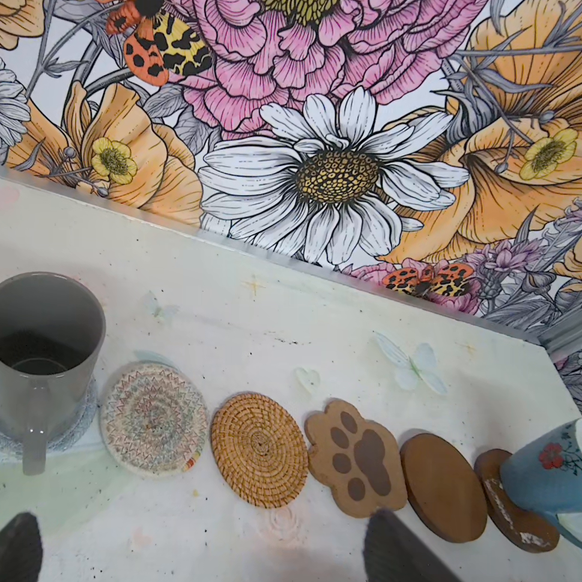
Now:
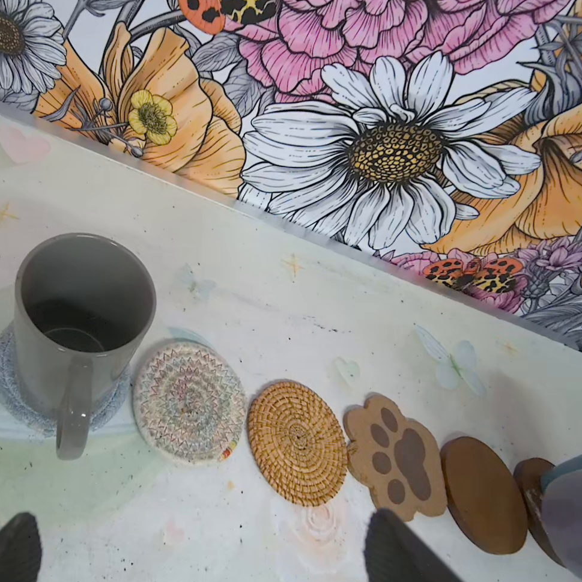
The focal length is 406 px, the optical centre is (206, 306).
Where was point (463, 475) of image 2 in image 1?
[422, 470]
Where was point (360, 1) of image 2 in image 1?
[284, 50]
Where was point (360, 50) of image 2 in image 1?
[290, 90]
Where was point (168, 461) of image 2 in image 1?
[134, 474]
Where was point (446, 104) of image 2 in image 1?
[375, 130]
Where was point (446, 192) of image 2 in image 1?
[389, 207]
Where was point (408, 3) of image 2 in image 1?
[326, 48]
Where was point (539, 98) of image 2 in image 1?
[456, 120]
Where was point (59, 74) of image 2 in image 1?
[25, 129]
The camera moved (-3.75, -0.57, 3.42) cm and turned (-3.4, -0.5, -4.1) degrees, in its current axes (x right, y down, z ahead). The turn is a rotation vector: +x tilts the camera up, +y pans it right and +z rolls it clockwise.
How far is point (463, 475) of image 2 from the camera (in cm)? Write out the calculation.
Same point in image 1: (422, 470)
Lens distortion: small, but non-square pixels can throw off triangulation
Estimated depth ≈ 43.1 cm
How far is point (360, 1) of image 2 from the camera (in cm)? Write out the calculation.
Same point in image 1: (284, 50)
Lens distortion: small, but non-square pixels can throw off triangulation
Estimated depth ≈ 37.2 cm
